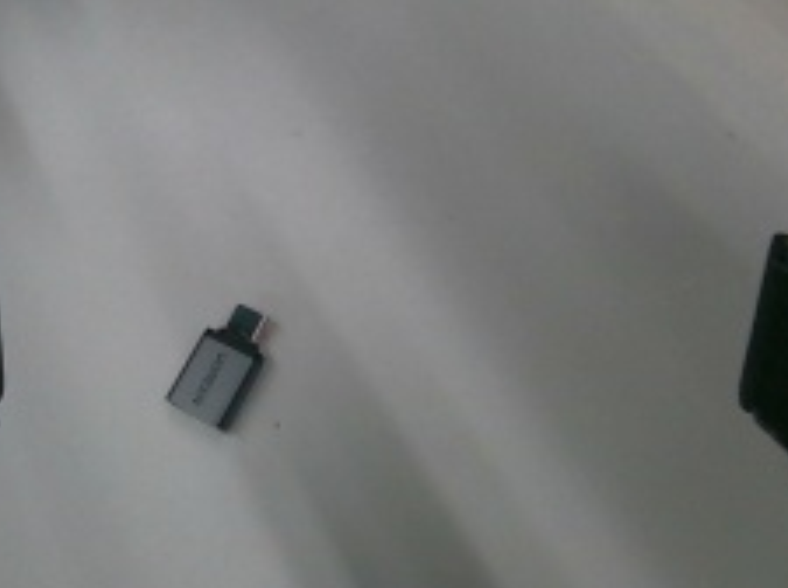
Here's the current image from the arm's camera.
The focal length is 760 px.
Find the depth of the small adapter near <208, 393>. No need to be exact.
approximately 16 centimeters
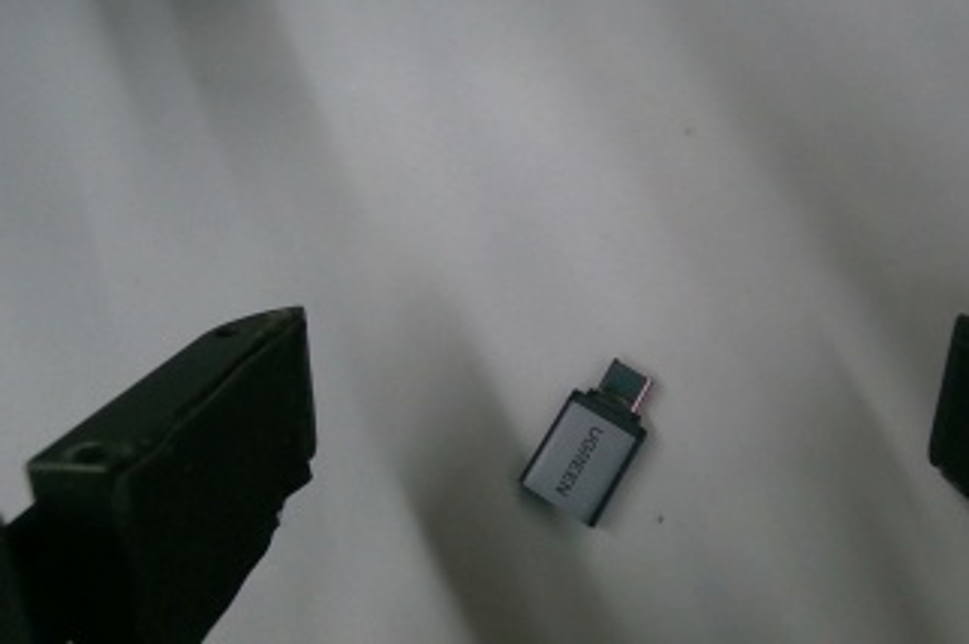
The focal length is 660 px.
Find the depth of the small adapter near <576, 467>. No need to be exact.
approximately 11 centimeters
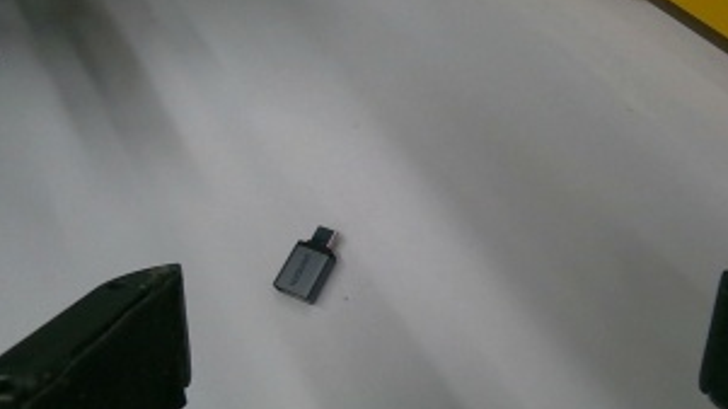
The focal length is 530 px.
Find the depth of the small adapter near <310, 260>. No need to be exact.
approximately 18 centimeters
